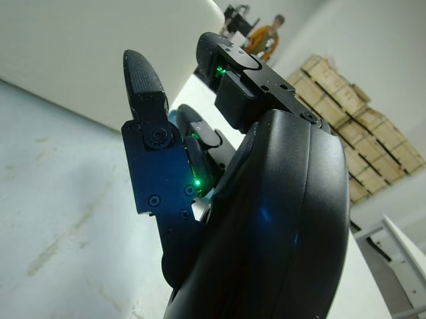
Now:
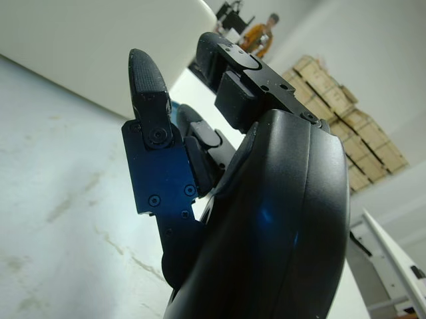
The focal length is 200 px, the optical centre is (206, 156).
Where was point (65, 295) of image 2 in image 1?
out of view
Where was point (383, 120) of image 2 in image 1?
[397, 118]
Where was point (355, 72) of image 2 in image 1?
[366, 70]
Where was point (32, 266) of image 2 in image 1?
out of view
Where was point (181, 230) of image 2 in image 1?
on the gripper
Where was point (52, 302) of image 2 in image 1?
out of view
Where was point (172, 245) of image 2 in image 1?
on the gripper
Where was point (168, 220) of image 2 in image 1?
on the gripper
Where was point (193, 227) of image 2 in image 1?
on the gripper
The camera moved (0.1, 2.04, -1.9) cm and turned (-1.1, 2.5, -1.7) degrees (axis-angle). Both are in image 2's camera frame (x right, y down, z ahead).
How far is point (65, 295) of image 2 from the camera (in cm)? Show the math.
Match in image 1: out of view, so can't triangulate
Estimated depth ~ 12.8 cm
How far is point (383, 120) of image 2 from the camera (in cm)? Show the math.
Match in image 1: (397, 118)
Lens distortion: too large to triangulate
Estimated depth ~ 253.1 cm
